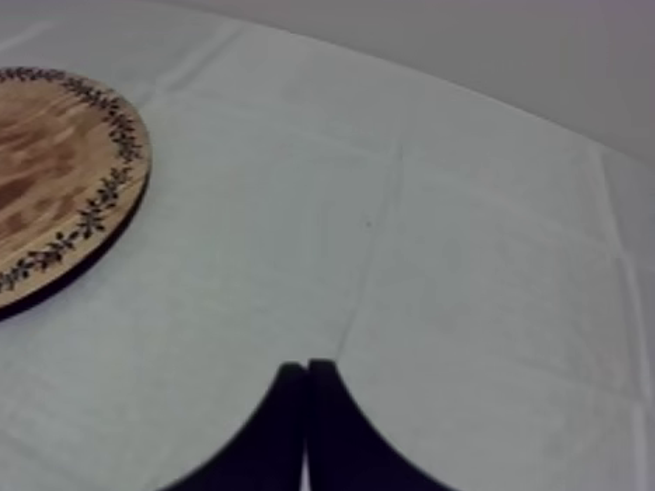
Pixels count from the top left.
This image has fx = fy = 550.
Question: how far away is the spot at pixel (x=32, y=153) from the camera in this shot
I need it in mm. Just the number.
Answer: 366

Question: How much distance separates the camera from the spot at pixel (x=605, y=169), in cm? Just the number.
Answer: 55.6

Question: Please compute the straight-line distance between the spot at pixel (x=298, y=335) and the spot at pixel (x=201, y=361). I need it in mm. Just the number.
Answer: 60

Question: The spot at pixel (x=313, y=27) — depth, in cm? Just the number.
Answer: 60.1

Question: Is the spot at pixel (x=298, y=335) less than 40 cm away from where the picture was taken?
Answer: yes

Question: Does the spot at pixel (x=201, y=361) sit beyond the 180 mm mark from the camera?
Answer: yes

